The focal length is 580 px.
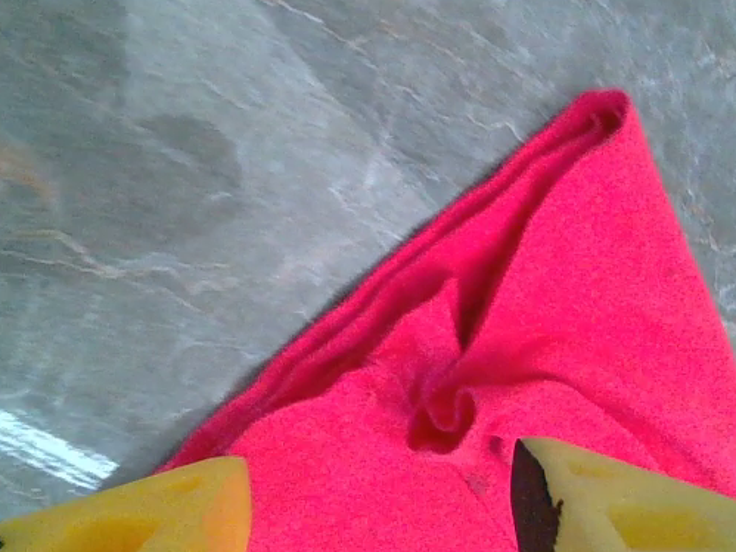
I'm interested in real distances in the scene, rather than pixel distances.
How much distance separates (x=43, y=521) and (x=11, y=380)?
8.3cm

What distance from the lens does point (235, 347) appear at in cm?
16.3

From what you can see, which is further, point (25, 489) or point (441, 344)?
point (441, 344)

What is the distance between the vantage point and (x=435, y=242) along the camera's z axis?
17.9cm

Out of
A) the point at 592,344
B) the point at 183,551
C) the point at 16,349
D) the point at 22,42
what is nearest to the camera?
the point at 183,551

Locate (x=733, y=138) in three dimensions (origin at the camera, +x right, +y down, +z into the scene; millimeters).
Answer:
(149, -56, 232)

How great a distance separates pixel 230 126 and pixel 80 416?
0.08 m

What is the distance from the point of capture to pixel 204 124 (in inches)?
5.43

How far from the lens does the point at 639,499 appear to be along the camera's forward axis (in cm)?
7.1

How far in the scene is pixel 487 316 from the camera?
185mm

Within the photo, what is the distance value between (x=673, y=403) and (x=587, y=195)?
4.70 inches

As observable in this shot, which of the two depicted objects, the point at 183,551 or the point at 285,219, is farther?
the point at 285,219

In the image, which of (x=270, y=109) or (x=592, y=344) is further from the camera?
(x=592, y=344)

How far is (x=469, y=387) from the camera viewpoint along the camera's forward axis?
6.83 inches

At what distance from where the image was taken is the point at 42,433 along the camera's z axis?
0.483 feet

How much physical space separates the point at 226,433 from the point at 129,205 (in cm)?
7.1

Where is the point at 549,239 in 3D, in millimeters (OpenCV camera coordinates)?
(60, -12, 191)

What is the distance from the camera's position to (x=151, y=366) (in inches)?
6.06

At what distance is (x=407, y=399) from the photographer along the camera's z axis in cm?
18.6

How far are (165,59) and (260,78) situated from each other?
2.2cm

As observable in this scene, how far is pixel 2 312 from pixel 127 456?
53 mm

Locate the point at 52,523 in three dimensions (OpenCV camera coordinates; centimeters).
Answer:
(-3.8, 2.9, 7.0)

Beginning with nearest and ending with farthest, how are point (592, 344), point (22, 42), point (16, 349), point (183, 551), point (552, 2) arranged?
1. point (183, 551)
2. point (22, 42)
3. point (16, 349)
4. point (552, 2)
5. point (592, 344)
